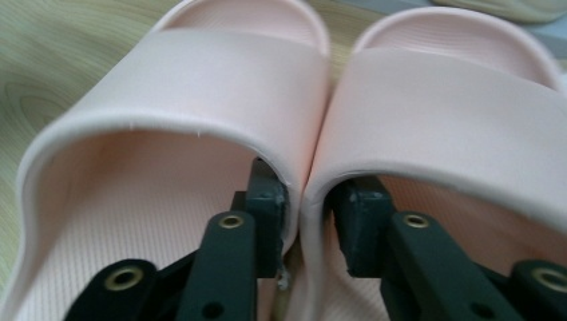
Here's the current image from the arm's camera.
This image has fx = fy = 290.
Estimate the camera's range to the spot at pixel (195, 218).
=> 5.9 in from the camera.
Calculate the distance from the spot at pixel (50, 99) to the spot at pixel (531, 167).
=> approx 11.3 in
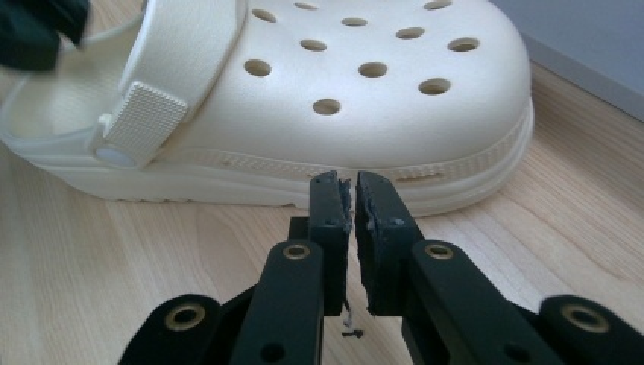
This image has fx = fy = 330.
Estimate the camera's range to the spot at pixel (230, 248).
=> 6.7 in from the camera.
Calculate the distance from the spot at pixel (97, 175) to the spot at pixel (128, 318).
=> approx 2.9 in
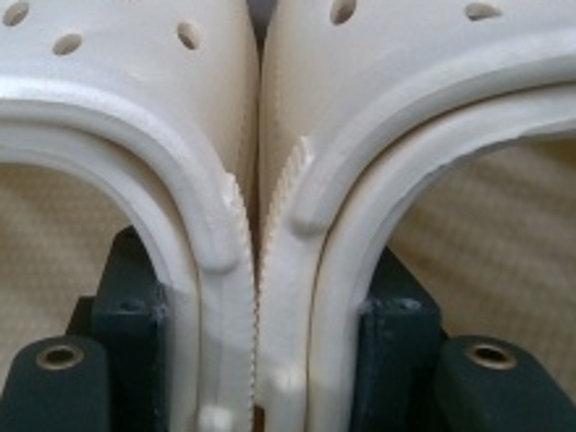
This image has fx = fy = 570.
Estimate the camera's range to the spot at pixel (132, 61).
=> 3.8 in from the camera.
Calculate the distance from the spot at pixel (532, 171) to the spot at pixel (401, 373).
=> approx 4.6 in
